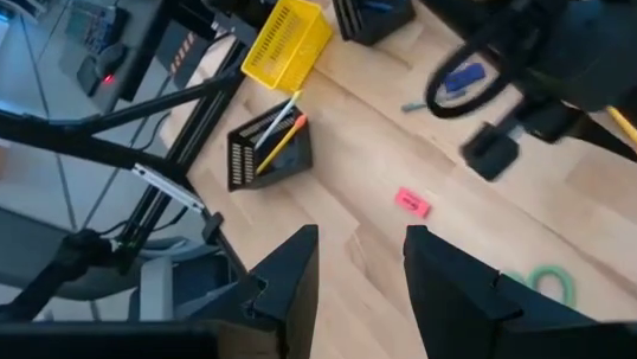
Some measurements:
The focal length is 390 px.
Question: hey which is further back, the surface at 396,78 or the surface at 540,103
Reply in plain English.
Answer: The surface at 396,78 is further.

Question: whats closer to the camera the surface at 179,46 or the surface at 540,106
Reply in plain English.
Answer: The surface at 540,106 is nearer.

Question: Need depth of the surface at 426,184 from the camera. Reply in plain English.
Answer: Around 48.0 cm.

